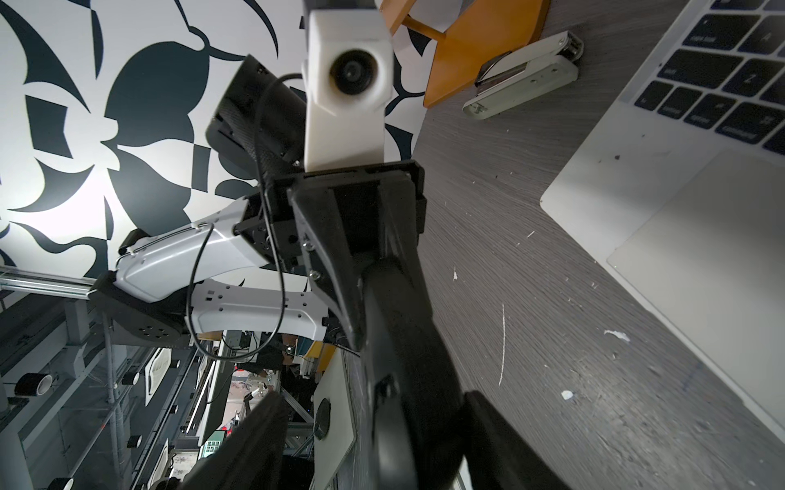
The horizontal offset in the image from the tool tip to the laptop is 192 mm right.
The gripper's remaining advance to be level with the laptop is 118 mm.
